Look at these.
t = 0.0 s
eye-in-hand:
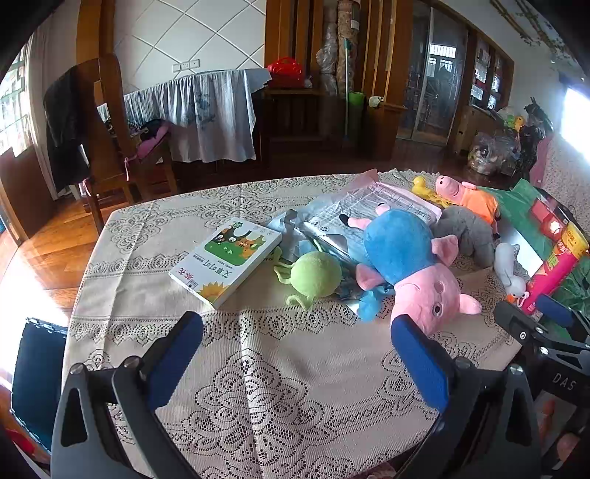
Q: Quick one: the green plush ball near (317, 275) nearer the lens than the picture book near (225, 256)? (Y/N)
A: Y
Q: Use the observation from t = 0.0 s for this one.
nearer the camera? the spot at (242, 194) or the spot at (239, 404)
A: the spot at (239, 404)
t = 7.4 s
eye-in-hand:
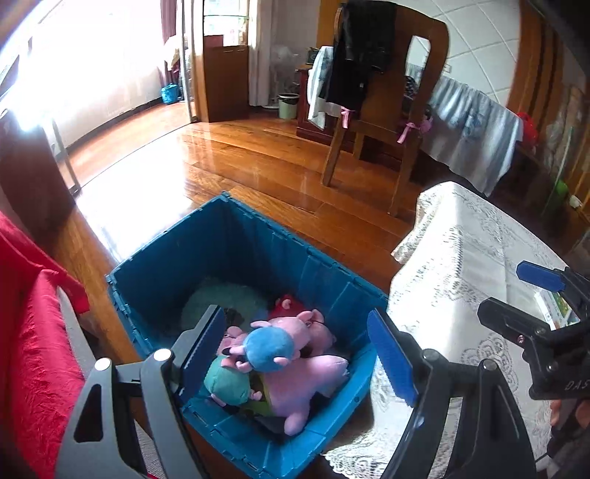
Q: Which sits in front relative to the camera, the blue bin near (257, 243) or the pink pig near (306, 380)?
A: the pink pig
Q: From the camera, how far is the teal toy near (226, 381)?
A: 39.4 centimetres
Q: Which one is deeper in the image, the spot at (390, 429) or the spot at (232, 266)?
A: the spot at (232, 266)
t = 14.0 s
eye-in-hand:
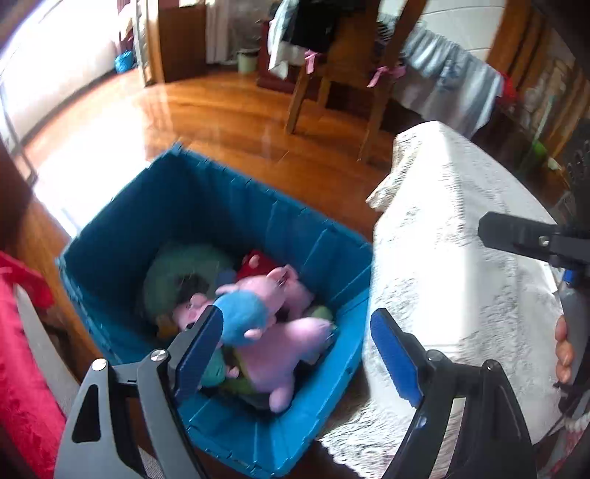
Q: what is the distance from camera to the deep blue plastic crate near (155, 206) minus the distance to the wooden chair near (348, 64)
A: -18.3 centimetres
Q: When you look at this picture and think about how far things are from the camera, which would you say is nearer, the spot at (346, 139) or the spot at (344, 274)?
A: the spot at (344, 274)
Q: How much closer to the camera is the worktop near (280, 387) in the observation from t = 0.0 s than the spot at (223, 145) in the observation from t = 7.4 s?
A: 126.9 centimetres
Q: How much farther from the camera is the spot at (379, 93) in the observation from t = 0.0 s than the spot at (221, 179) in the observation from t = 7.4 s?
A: 34.6 centimetres
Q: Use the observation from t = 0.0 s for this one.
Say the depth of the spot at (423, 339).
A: 8.2 centimetres
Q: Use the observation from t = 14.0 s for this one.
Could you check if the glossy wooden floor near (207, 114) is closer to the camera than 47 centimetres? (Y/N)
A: N
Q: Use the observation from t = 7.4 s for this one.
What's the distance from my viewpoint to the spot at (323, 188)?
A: 114.6 centimetres
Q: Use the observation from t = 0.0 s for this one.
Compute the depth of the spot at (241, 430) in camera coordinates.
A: 18.4 centimetres
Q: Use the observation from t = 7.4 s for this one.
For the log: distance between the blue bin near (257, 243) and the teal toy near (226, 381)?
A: 35.0 centimetres
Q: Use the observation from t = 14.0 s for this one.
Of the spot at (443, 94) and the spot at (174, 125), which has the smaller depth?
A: the spot at (443, 94)
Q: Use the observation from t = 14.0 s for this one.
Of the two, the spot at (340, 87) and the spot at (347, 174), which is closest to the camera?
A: the spot at (347, 174)
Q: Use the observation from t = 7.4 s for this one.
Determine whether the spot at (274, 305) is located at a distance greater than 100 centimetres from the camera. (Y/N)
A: N
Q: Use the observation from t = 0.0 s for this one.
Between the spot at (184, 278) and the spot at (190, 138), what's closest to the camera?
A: the spot at (184, 278)
